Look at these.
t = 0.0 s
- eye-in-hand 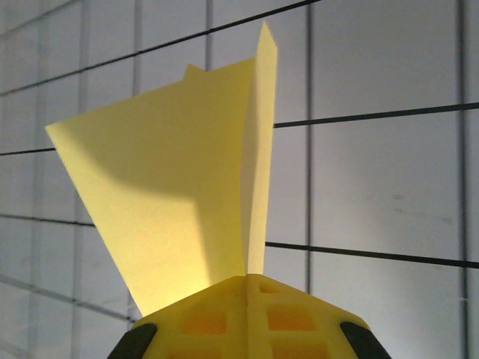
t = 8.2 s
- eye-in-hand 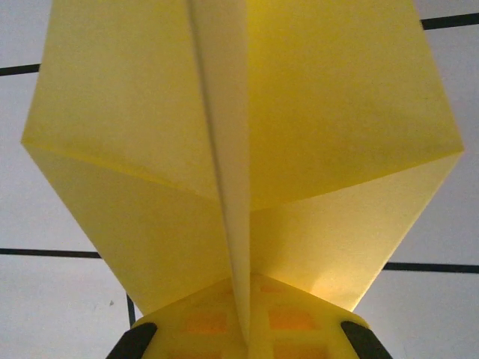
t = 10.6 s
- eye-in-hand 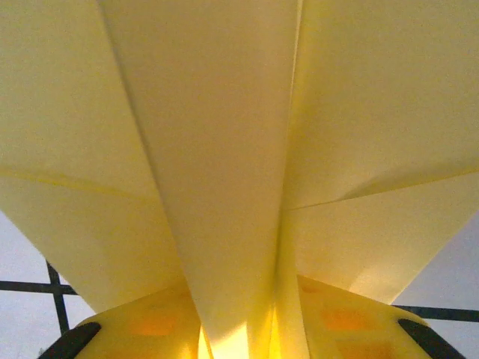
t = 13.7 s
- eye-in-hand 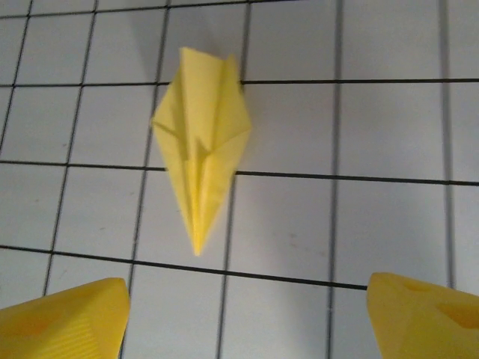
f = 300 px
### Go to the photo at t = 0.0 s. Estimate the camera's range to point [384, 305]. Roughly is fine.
206 millimeters

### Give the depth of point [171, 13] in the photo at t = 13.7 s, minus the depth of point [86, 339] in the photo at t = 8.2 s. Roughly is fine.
179 millimeters

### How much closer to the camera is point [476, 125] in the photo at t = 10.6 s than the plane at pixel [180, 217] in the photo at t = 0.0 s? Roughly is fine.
37 millimeters

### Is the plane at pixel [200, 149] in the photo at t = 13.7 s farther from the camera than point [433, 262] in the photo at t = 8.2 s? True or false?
True

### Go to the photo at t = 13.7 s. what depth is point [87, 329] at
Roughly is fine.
72 millimeters

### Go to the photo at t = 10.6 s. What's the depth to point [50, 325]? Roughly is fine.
110 millimeters

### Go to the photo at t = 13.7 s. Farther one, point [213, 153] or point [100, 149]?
Point [100, 149]

